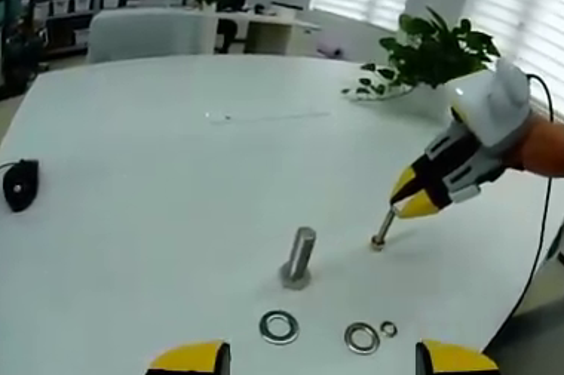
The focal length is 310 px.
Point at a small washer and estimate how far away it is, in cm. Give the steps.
Pixel: (270, 316)
Edge pixels: (258, 327), (297, 327)
Span in pixels = 297 − 258 = 39 px
True span ≈ 3.6 cm
Depth = focal length × true span / span in pixels = 310 × 3.6 / 39 = 28.6 cm
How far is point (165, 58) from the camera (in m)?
0.93
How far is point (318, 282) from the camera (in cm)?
33.5
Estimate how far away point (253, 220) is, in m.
0.39
